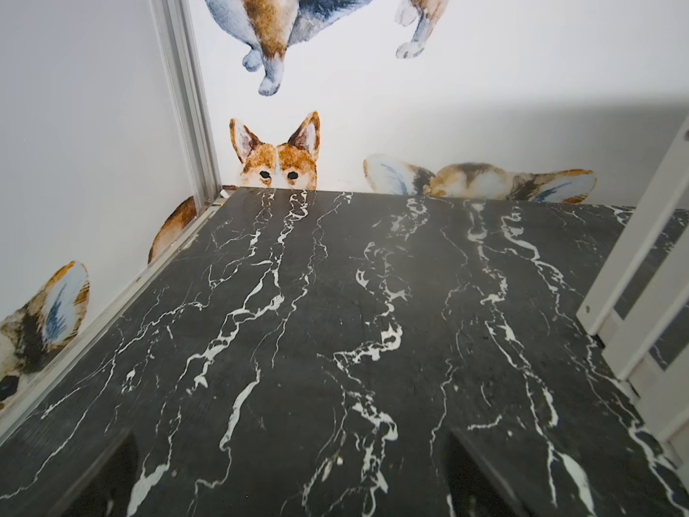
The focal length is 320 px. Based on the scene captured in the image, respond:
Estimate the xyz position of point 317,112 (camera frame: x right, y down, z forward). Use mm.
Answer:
(-42, -195, 465)

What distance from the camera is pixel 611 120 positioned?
44.0 cm

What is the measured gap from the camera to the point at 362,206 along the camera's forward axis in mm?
453

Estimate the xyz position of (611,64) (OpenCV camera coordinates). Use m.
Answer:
(0.285, -0.198, 0.410)

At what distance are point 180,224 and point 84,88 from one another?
20.5 cm

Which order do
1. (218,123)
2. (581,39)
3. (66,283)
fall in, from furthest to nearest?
(218,123) → (581,39) → (66,283)

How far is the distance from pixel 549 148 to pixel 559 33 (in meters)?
0.12

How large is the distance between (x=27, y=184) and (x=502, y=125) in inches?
20.37

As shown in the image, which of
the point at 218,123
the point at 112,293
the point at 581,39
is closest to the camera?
the point at 112,293

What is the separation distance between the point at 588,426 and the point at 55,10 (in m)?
0.48

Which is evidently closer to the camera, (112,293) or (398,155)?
(112,293)

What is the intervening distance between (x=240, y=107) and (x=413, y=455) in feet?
1.53

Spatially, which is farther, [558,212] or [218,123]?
[218,123]

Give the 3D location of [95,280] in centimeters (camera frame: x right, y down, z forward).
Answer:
(-26.5, 2.1, 30.7)

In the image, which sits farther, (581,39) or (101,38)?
(581,39)

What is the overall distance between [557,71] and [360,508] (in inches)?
18.28

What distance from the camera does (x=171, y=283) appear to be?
1.028 feet

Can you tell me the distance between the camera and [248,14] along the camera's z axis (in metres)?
0.41

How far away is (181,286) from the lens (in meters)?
0.31

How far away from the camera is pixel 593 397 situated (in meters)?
0.24

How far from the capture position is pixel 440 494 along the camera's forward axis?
0.18 meters

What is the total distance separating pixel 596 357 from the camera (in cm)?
26.5

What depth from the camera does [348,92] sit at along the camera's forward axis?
0.45m
